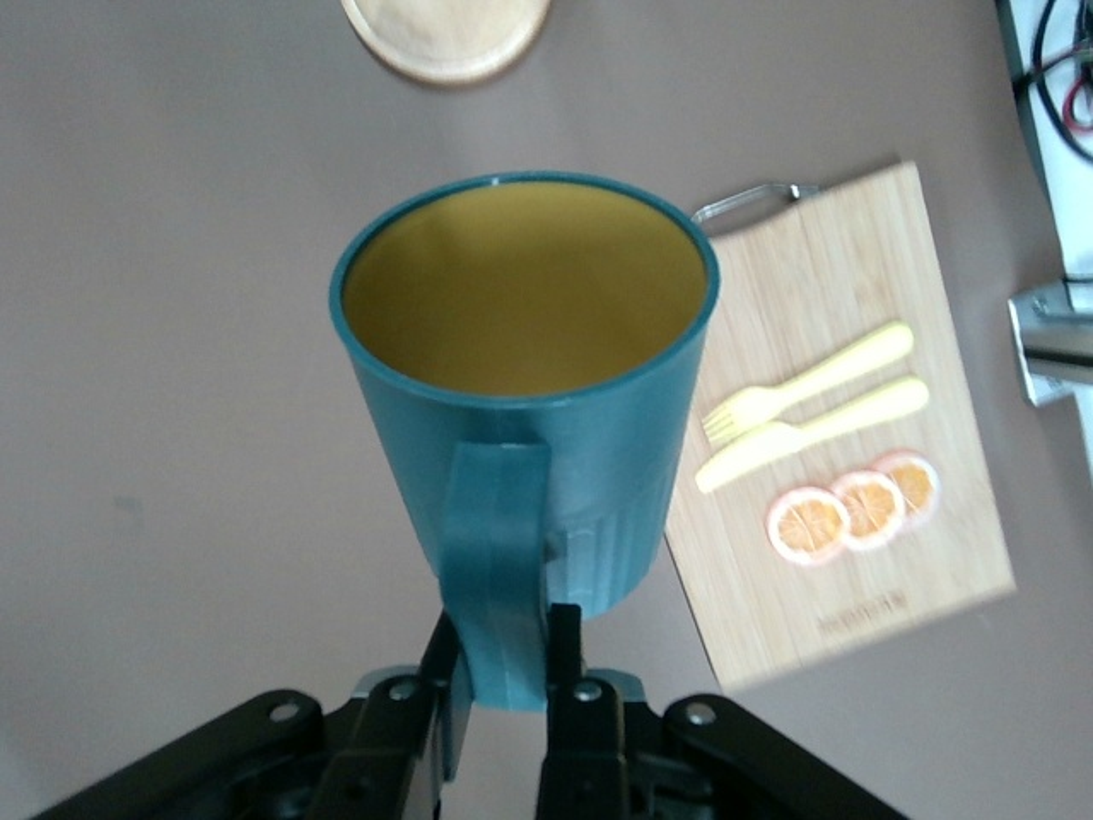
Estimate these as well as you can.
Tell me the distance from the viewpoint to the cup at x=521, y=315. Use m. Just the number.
0.220
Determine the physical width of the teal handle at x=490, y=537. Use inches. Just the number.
0.7
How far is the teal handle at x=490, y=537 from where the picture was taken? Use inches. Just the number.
4.6
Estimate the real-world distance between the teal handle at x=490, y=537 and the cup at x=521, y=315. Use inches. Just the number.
4.6
